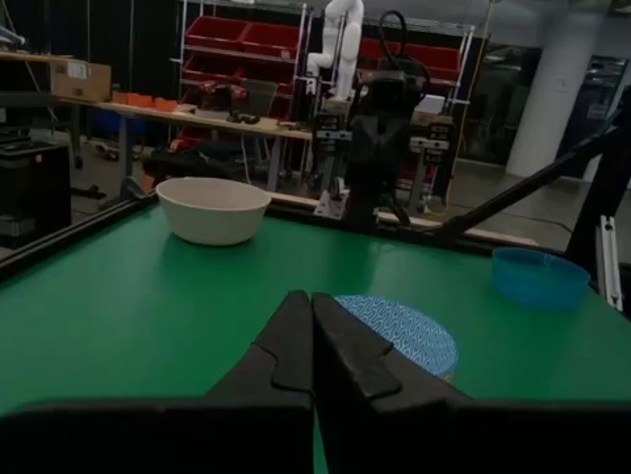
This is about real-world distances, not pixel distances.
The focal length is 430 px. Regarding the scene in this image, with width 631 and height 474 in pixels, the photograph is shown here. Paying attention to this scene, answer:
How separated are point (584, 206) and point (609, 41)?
4629 mm

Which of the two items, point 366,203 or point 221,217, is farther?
point 366,203

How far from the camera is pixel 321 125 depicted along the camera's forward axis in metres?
0.586

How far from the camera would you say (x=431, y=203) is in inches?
140.55

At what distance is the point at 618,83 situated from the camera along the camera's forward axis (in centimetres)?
441.1

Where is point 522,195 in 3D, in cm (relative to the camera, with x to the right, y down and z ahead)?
(34.4, -6.9, 73.9)

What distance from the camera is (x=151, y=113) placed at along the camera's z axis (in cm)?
264.8

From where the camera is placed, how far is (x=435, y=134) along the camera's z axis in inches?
22.40

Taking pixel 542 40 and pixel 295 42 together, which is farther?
pixel 542 40

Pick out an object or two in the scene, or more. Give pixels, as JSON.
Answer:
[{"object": "patterned bowl", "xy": [396, 333]}]

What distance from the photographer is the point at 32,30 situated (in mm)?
3611

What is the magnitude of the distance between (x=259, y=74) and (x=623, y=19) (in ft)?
11.417

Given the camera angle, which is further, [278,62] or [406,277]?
[278,62]

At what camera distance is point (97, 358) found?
35.1 cm

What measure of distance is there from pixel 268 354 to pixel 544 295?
60.6 cm

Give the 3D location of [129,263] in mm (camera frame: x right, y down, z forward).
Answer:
(-237, 34, 523)

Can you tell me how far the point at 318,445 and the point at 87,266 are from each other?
361 mm

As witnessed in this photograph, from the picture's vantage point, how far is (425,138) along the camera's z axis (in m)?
0.570
